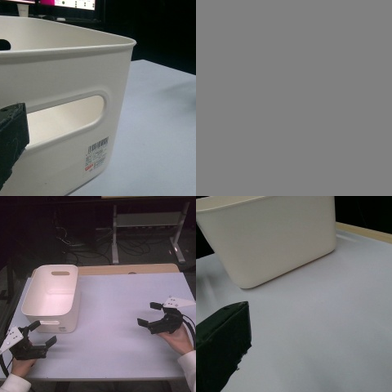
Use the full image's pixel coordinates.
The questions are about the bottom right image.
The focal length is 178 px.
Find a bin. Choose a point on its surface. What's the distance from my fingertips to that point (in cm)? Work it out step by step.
Where the fingertips would meet: pixel (333, 304), depth ≈ 11.2 cm
Bin: pixel (269, 236), depth ≈ 30.3 cm
Forward = object depth - fingertip depth = 30.3 - 11.2 = 19.1 cm
Right of the fingertips ≈ -9.4 cm
Down from the fingertips ≈ -10.5 cm
Distance = √(forward² + right² + down²) = √(19.1² + (-9.4)² + (-10.5)²) = 23.7 cm
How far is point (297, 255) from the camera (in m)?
0.356
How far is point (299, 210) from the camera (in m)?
0.313
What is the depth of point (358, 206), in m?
1.304
